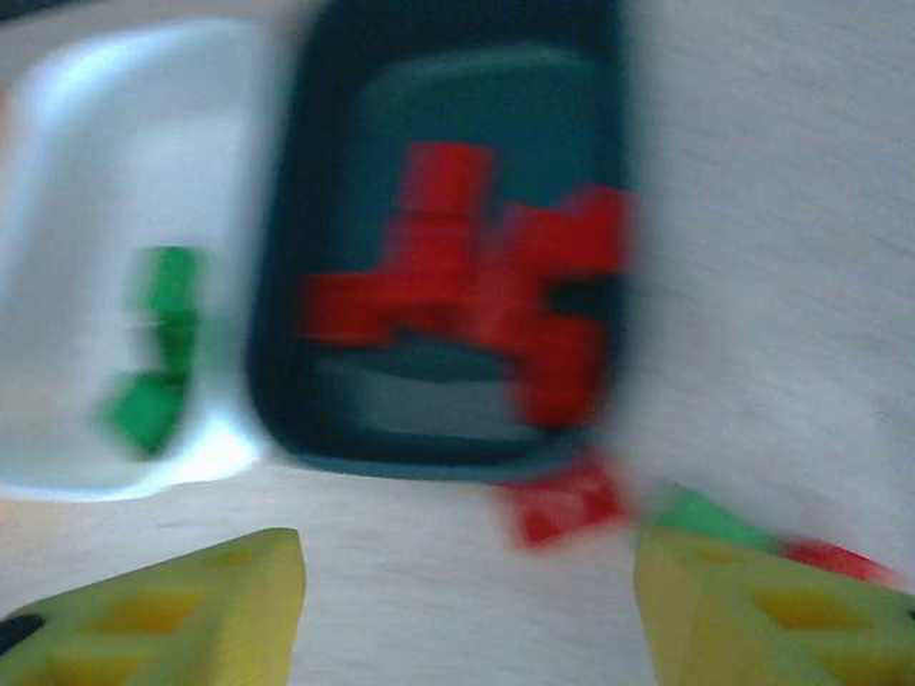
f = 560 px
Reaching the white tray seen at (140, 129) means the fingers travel 20 cm left, 4 cm up and 30 cm forward.
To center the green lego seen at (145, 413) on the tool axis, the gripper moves 16 cm left and 8 cm down.
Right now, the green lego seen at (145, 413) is 24 cm from the gripper tips.
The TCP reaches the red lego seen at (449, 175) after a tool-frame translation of 1 cm left, 3 cm up and 22 cm forward.
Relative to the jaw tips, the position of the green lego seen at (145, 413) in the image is higher.
